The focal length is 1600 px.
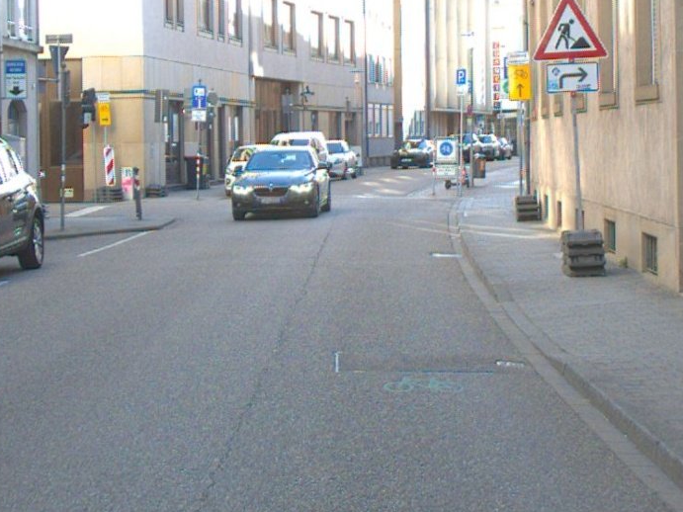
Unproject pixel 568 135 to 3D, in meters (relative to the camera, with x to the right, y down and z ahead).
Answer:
(3.45, -1.74, 24.21)

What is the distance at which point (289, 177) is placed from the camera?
108ft

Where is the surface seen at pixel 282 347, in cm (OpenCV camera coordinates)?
(-45, 66, 1223)

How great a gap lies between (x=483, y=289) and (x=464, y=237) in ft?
28.5

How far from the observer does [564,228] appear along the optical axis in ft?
83.9

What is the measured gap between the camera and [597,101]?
20973 millimetres

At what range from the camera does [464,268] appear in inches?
795

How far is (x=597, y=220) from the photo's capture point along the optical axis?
2105 centimetres

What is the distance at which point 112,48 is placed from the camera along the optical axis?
46.8 meters

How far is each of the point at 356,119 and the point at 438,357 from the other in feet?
225

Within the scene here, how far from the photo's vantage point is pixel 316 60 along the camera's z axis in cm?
7238

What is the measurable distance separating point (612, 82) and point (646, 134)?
10.0 ft

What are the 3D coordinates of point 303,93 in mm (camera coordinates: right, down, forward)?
(-1658, -6804, 69921)

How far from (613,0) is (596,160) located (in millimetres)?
2212

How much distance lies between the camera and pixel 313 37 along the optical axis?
234 ft

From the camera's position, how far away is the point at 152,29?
156ft
